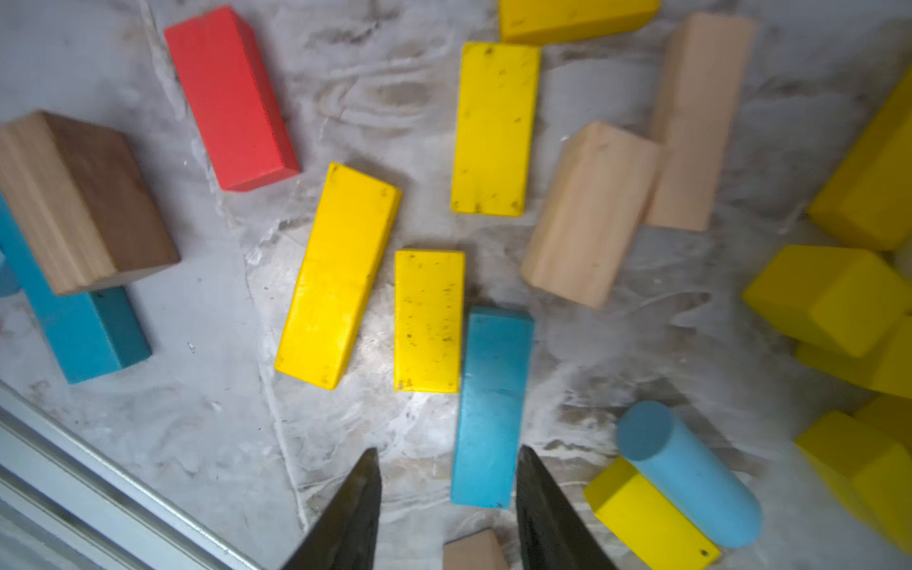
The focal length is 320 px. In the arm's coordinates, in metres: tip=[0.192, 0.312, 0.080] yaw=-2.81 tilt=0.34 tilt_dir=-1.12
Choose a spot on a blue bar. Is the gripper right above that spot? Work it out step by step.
Blue bar: at (492, 404)
Going straight down, the gripper lands at: (455, 388)
Offset right in the picture ≈ 0.017 m
Offset up in the picture ≈ -0.007 m
Picture right, in the arm's axes = (cos(yaw), sin(yaw)) = (cos(-2.81), sin(-2.81)) = (-0.946, -0.326)
Picture up, in the arm's axes = (-sin(yaw), cos(yaw)) = (0.326, -0.946)
Move = offset right * picture right + offset up * picture up = 0.017 * (-0.946, -0.326) + (-0.007) * (0.326, -0.946) = (-0.018, 0.001) m
Goal = tip + move = (0.192, 0.312) + (-0.018, 0.001) = (0.174, 0.313) m
Length of the move = sqrt((-0.018)^2 + 0.001^2) = 0.018 m
Lined up (within 0.02 m)? 0.018 < 0.02, so yes
